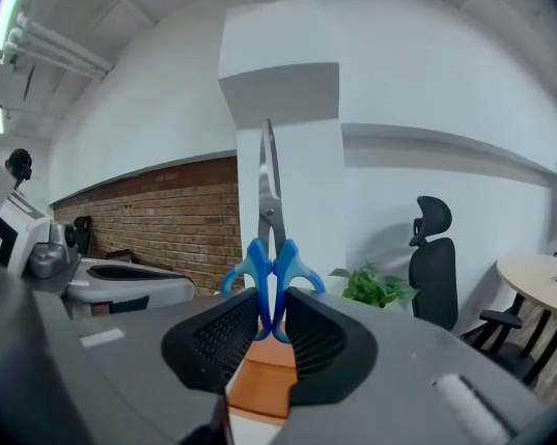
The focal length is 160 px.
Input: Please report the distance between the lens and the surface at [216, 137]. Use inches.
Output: 25.3 inches
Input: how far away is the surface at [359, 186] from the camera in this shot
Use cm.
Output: 69.4 centimetres
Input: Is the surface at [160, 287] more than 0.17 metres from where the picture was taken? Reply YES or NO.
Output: NO
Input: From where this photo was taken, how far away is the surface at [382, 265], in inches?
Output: 28.5 inches
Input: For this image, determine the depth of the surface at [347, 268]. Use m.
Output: 0.757 metres
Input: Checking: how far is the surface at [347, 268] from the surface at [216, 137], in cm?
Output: 91.3 centimetres
